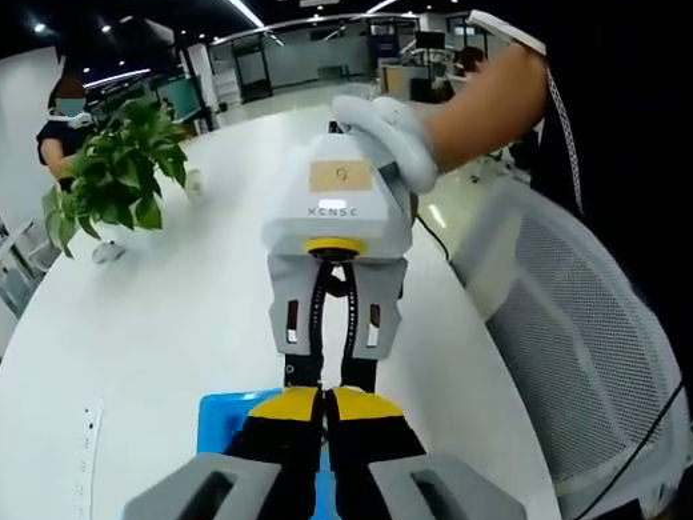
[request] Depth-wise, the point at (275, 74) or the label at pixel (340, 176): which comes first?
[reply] The label at pixel (340, 176)
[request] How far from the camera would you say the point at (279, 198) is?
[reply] 10.8 cm
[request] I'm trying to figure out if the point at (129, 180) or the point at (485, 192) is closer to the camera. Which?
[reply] The point at (129, 180)
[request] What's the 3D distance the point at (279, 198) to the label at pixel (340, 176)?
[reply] 2.6 cm
